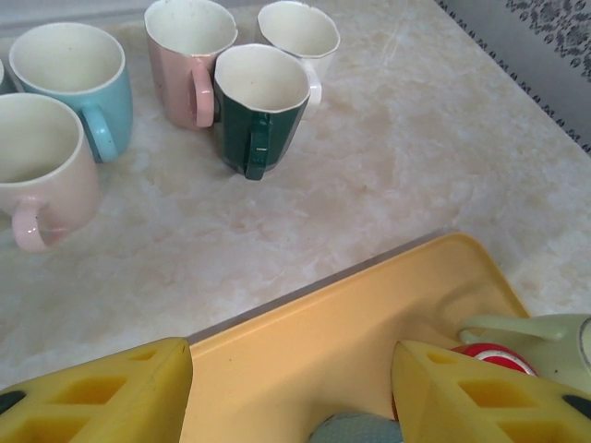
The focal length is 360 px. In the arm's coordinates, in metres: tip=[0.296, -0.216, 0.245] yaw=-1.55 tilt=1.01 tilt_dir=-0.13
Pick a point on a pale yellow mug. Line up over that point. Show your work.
Pale yellow mug: pixel (552, 341)
Going straight down, the gripper lands at: (222, 409)
Offset right in the picture ≈ 0.239 m
Offset up in the picture ≈ 0.046 m
Picture right, in the arm's axes = (cos(yaw), sin(yaw)) = (cos(-1.55), sin(-1.55)) = (0.021, -1.000)
Picture up, in the arm's axes = (-sin(yaw), cos(yaw)) = (1.000, 0.021)
Move = offset right × picture right + offset up × picture up = 0.239 × (0.021, -1.000) + 0.046 × (1.000, 0.021) = (0.051, -0.238) m
Goal = tip + move = (0.296, -0.216) + (0.051, -0.238) = (0.347, -0.454) m
Distance to move = √(0.051² + (-0.238)²) = 0.243 m
Lined up before the move (within 0.02 m)? 0.243 ≥ 0.02, so no
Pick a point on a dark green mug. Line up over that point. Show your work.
Dark green mug: pixel (261, 88)
Going straight down, the gripper lands at: (222, 409)
Offset right in the picture ≈ 0.003 m
Offset up in the picture ≈ 0.270 m
Picture right, in the arm's axes = (cos(yaw), sin(yaw)) = (cos(-1.55), sin(-1.55)) = (0.021, -1.000)
Picture up, in the arm's axes = (-sin(yaw), cos(yaw)) = (1.000, 0.021)
Move = offset right × picture right + offset up × picture up = 0.003 × (0.021, -1.000) + 0.270 × (1.000, 0.021) = (0.270, 0.003) m
Goal = tip + move = (0.296, -0.216) + (0.270, 0.003) = (0.566, -0.213) m
Distance to move = √(0.270² + 0.003²) = 0.270 m
Lined up before the move (within 0.02 m)? 0.270 ≥ 0.02, so no
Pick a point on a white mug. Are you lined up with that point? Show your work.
White mug: pixel (294, 27)
Going straight down, the gripper lands at: (222, 409)
Offset right in the picture ≈ 0.030 m
Offset up in the picture ≈ 0.355 m
Picture right, in the arm's axes = (cos(yaw), sin(yaw)) = (cos(-1.55), sin(-1.55)) = (0.021, -1.000)
Picture up, in the arm's axes = (-sin(yaw), cos(yaw)) = (1.000, 0.021)
Move = offset right × picture right + offset up × picture up = 0.030 × (0.021, -1.000) + 0.355 × (1.000, 0.021) = (0.356, -0.023) m
Goal = tip + move = (0.296, -0.216) + (0.356, -0.023) = (0.652, -0.239) m
Distance to move = √(0.356² + (-0.023)²) = 0.357 m
Lined up (within 0.02 m)? 0.357 ≥ 0.02, so no
